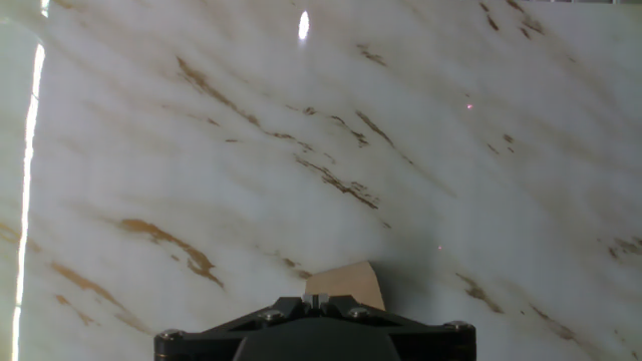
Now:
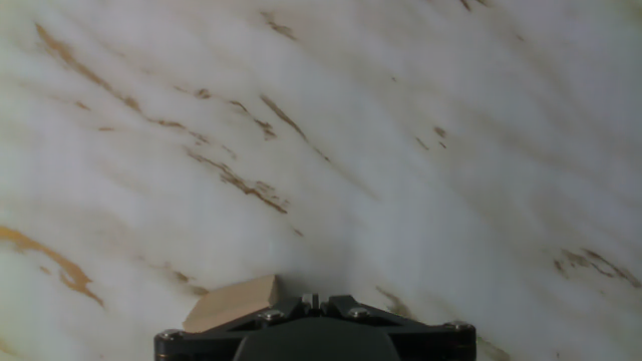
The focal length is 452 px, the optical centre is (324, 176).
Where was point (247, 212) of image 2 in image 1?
[344, 208]
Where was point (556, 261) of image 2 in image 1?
[610, 248]
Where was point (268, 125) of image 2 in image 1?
[362, 135]
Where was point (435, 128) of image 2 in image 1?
[504, 136]
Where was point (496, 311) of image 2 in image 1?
[561, 294]
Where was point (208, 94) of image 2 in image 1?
[313, 111]
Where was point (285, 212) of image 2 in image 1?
[376, 207]
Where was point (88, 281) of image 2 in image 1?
[211, 266]
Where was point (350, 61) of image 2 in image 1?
[430, 82]
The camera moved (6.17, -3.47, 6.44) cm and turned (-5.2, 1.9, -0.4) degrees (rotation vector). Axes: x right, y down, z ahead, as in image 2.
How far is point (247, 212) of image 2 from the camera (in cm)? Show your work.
In image 1: (344, 208)
Lens distortion: small
With the camera's turn undone = (344, 208) rotated by (5.2, -1.9, 0.4) degrees = (329, 167)
Shift in x = 329 - 247 = 82 px
Pixels from centre = 329 - 324 = 5 px
Depth = (focal length * move right - pixels from centre * move ahead) / shift = (452 * 6.17 - 5 * 6.44) / 82 = (2788.84 - 32.2) / 82 = 2756.64 / 82 = 33.6 cm
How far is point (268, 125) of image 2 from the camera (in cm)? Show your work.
In image 1: (362, 135)
Lens distortion: small
With the camera's turn undone = (362, 135) rotated by (5.2, -1.9, 0.4) degrees = (348, 94)
Shift in x = 348 - 268 = 80 px
Pixels from centre = 348 - 324 = 24 px
Depth = (focal length * move right - pixels from centre * move ahead) / shift = (452 * 6.17 - 24 * 6.44) / 80 = (2788.84 - 154.56) / 80 = 2634.28 / 80 = 32.9 cm
